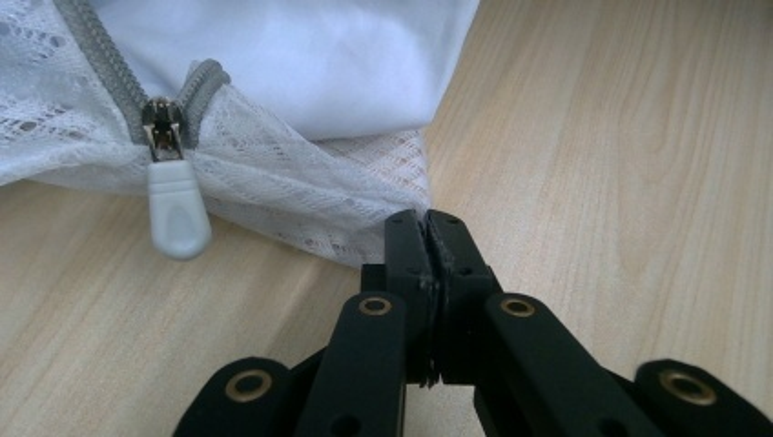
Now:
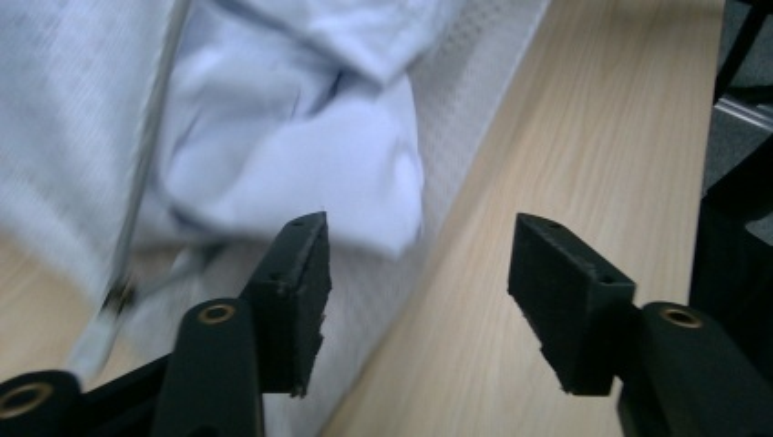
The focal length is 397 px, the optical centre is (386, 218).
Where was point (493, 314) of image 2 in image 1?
[575, 283]
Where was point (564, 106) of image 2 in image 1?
[647, 18]
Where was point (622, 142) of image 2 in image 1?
[723, 66]
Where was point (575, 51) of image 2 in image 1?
out of view
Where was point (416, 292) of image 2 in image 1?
hidden
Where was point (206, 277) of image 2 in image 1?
hidden
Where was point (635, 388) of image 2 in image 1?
on the gripper
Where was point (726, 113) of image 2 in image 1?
hidden
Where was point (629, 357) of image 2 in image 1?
on the gripper
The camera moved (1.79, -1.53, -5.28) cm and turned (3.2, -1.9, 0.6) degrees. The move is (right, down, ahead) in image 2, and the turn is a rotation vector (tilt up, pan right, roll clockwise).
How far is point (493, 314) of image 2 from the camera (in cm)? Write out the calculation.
Match in image 1: (575, 283)
Lens distortion: small
Corrected for the turn = (575, 283) rotated by (-3.2, 1.9, -0.6) degrees = (594, 305)
Parallax in x = 594 − 493 = 101 px
Pixels from centre = 594 − 386 = 208 px
Depth = (focal length × move right − pixels from centre × move ahead) ÷ parallax = (397 × 1.79 − 208 × (-5.28)) ÷ 101 = (710.63 − (-1098.24)) ÷ 101 = 1808.87 ÷ 101 = 17.9 cm
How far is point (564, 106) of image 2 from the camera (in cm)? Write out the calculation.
Match in image 1: (647, 18)
Lens distortion: small
Corrected for the turn = (647, 18) rotated by (-3.2, 1.9, -0.6) degrees = (657, 38)
Parallax in x = 657 − 564 = 93 px
Pixels from centre = 657 − 386 = 271 px
Depth = (focal length × move right − pixels from centre × move ahead) ÷ parallax = (397 × 1.79 − 271 × (-5.28)) ÷ 93 = (710.63 − (-1430.88)) ÷ 93 = 2141.51 ÷ 93 = 23.0 cm
